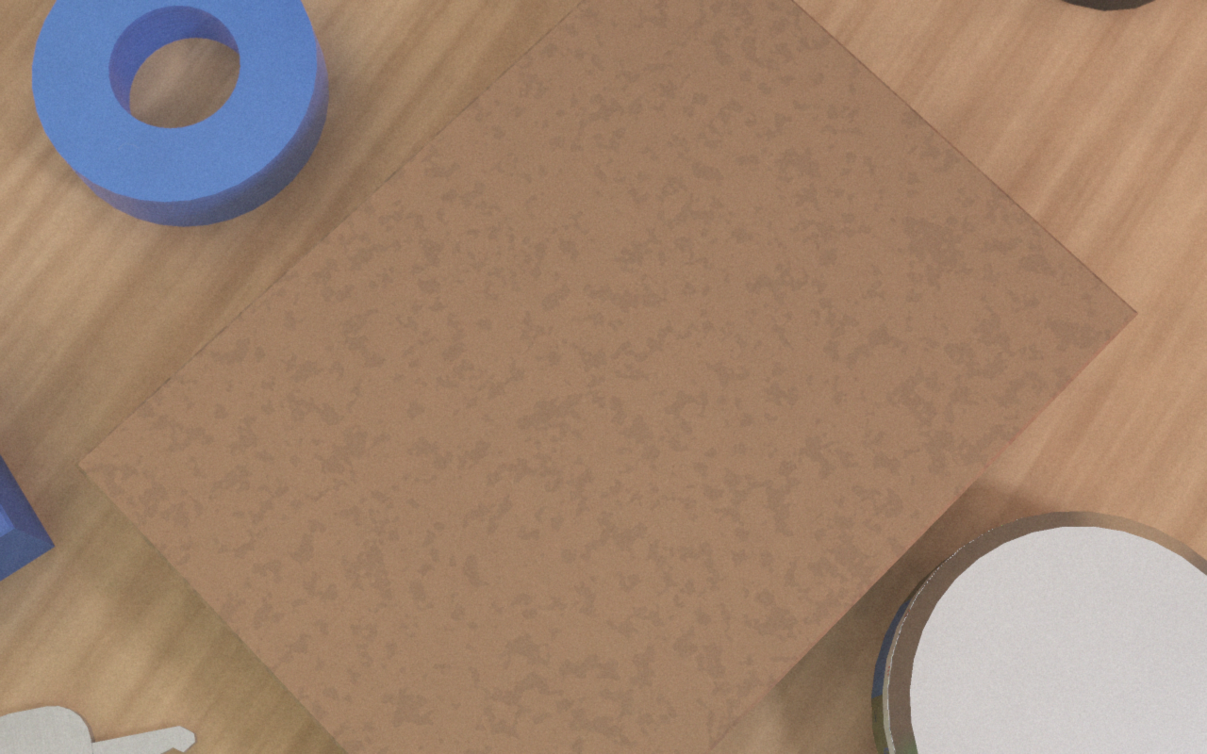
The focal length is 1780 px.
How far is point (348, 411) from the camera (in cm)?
38.4
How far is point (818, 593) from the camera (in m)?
0.374
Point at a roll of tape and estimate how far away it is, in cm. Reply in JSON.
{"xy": [204, 153], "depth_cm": 42.7}
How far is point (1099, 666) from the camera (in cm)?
38.2
